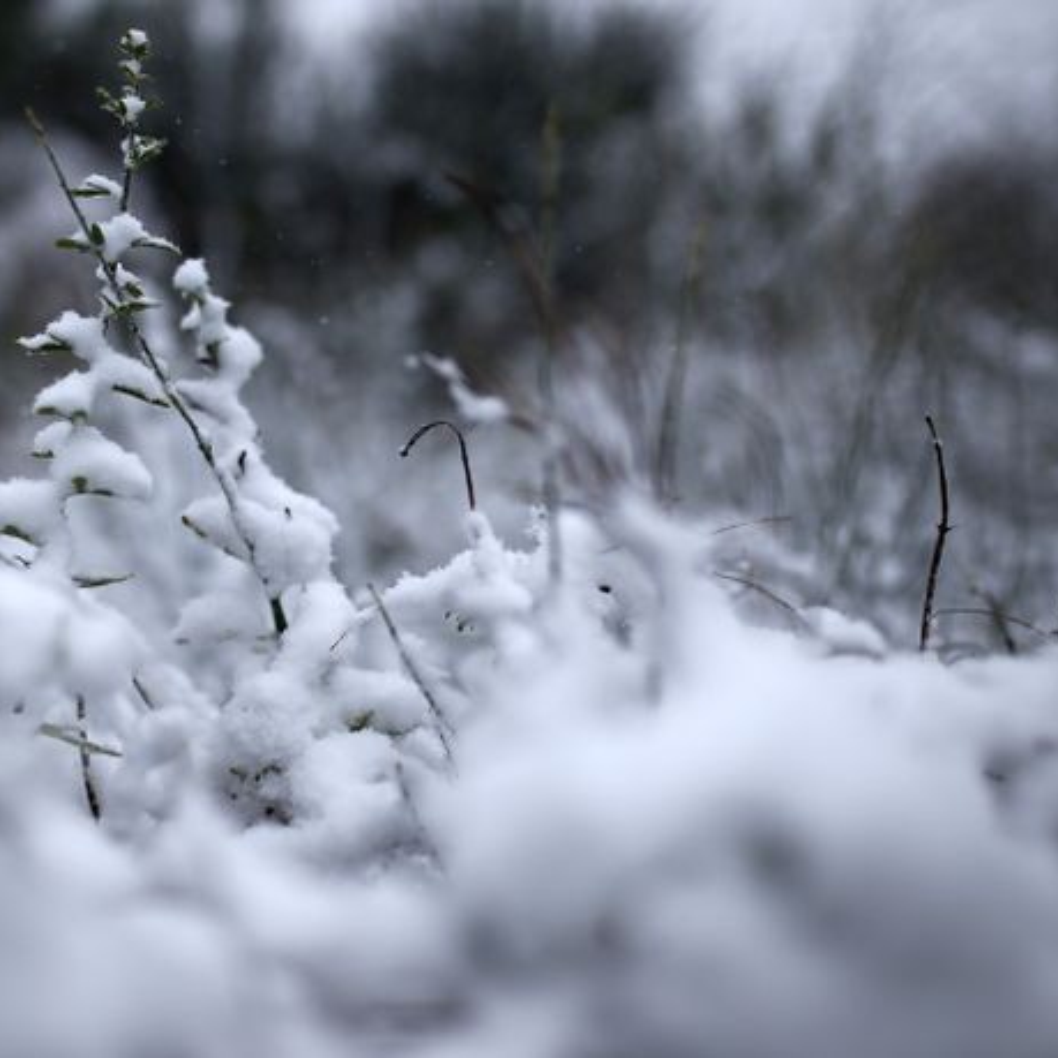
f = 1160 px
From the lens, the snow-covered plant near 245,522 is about 16.7 in away.
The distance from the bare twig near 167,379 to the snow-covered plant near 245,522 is 2.4 in.
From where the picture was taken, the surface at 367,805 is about 14.6 in away.
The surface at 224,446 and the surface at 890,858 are 11.0 in apart.
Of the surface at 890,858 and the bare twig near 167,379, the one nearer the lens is the surface at 890,858.
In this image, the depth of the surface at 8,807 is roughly 10.1 in.
